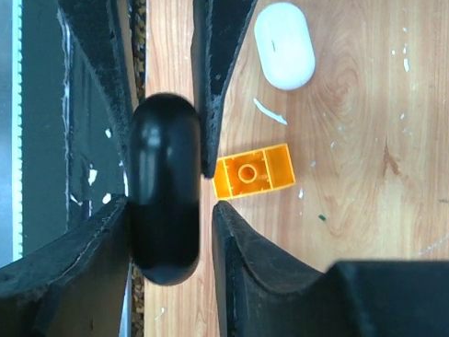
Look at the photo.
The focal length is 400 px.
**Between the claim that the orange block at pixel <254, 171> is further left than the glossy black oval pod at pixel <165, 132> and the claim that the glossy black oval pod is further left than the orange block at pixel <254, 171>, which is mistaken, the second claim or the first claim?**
The first claim

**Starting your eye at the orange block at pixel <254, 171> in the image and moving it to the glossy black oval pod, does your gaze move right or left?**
Left

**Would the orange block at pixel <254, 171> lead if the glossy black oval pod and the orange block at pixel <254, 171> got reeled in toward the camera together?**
No

